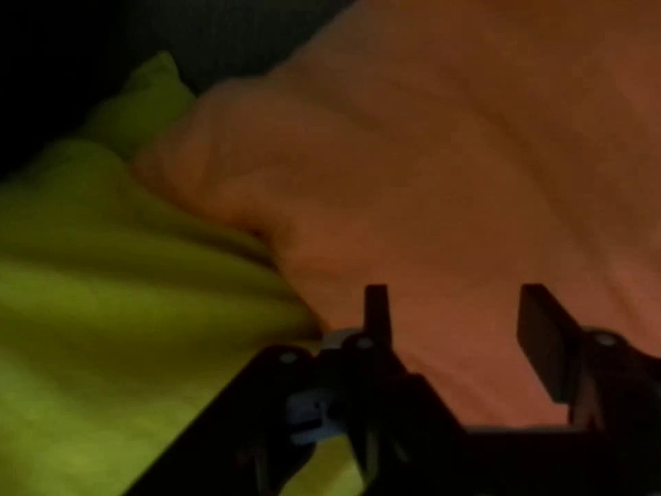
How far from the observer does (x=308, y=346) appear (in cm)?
26.3

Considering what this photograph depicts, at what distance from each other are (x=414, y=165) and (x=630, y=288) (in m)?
0.12

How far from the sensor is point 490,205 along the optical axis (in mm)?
243

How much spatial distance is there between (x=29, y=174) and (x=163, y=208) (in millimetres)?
65

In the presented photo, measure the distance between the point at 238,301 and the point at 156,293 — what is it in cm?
4.0

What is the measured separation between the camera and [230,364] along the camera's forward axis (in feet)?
0.80

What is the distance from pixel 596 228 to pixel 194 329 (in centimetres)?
20.0

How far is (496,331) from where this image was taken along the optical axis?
0.24m

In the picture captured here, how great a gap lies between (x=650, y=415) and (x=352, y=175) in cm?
18.3

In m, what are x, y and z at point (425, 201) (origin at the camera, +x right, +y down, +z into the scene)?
(0.047, -0.023, 0.245)

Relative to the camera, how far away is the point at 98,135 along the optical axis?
341 mm

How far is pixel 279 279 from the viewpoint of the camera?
0.27 meters

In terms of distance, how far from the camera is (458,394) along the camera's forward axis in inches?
9.56

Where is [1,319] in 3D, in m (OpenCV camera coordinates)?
(-0.132, 0.029, 0.214)

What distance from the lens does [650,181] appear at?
0.23 meters

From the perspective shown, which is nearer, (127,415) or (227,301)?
(127,415)

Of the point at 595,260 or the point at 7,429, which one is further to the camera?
the point at 595,260

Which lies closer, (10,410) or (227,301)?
(10,410)

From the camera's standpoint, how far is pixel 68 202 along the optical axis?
0.25 meters

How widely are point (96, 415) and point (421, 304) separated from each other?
0.15 m

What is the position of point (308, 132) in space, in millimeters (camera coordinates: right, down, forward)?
(-11, -58, 256)
